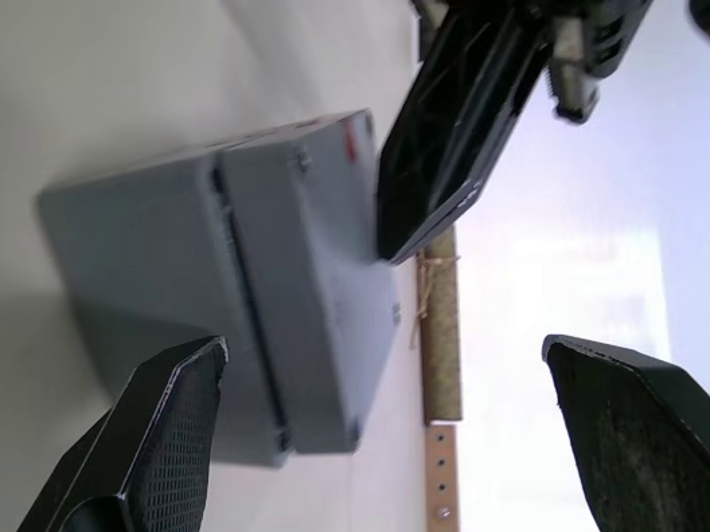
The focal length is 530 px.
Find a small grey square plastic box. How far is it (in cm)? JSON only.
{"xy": [238, 238], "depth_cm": 10.2}
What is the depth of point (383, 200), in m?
0.146
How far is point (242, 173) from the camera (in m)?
0.098
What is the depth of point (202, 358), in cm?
8.6
